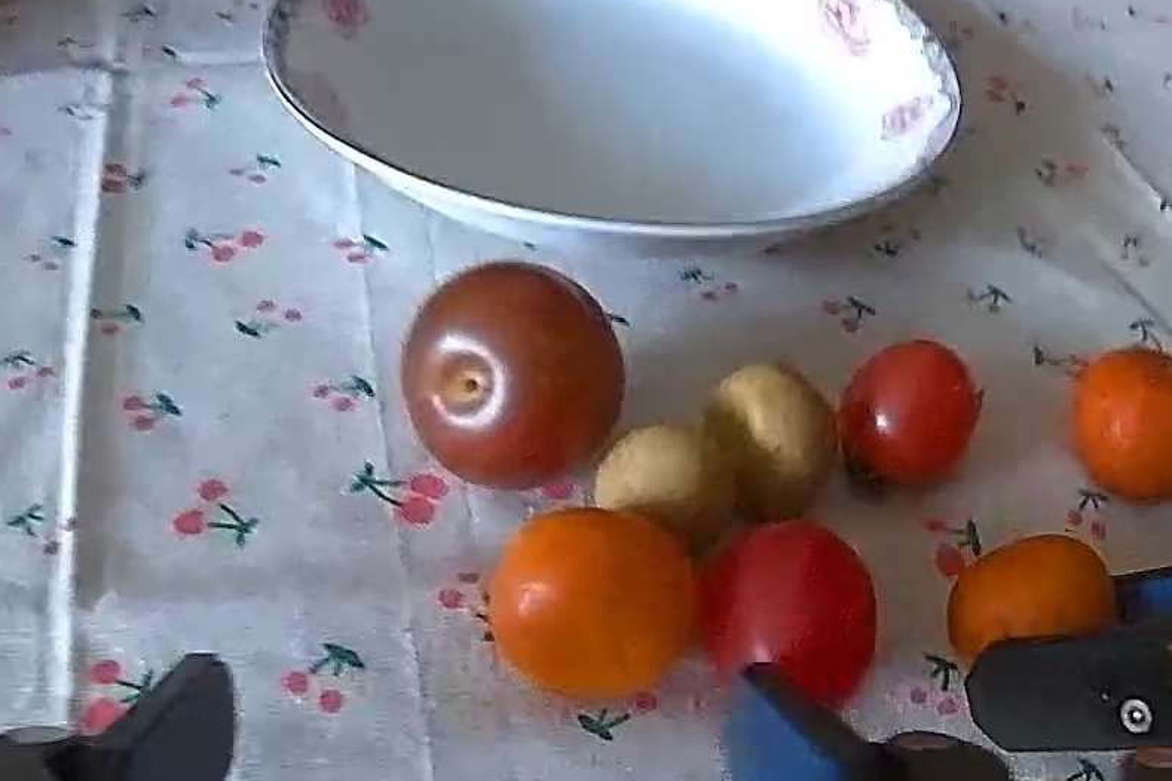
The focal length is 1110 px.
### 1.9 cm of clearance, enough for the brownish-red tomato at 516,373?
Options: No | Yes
No

